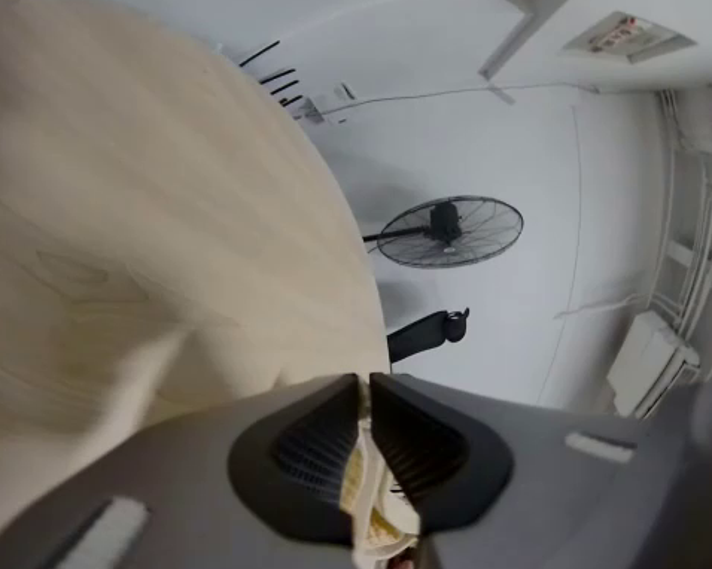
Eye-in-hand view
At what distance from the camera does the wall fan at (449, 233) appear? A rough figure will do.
1.10 m
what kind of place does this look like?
an indoor room with white walls
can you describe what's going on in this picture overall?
the view is tilted sideways, with a big pale wood-like surface filling the left and a white room on the right. a black fan and the top of a dark chair-like object show up past the edge of the surface. a grey gripper with black ribbed fingers is at the bottom, with something white and yellow visible between them.
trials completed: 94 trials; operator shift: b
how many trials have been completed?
94 trials
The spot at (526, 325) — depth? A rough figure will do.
1.63 m
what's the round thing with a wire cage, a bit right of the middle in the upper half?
it's a black fan with a round wire guard.
